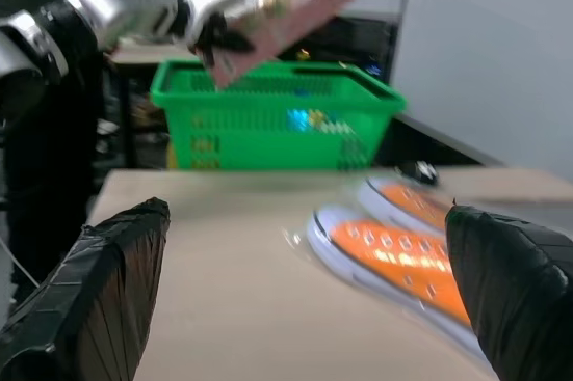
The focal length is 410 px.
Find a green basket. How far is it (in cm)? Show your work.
Pixel: (214, 127)
Edge pixels: (166, 114), (390, 118)
Span in pixels = sqrt((390 - 166)**2 + (118 - 114)**2) = 224 px
True span ~ 35.7 cm
Distance from the camera = focal length * true span / span in pixels = 410 * 35.7 / 224 = 65.3 cm
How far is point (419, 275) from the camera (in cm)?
35.5
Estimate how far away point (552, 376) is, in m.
0.064
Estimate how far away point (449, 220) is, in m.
0.100
